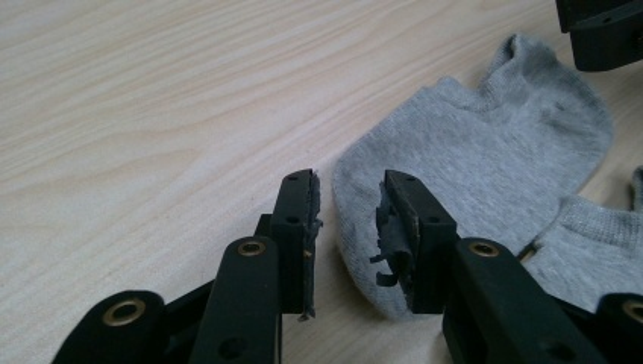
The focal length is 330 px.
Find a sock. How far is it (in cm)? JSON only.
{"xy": [502, 143], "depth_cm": 14.4}
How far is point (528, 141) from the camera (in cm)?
14.8
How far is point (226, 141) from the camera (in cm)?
14.4
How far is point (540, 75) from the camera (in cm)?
16.8
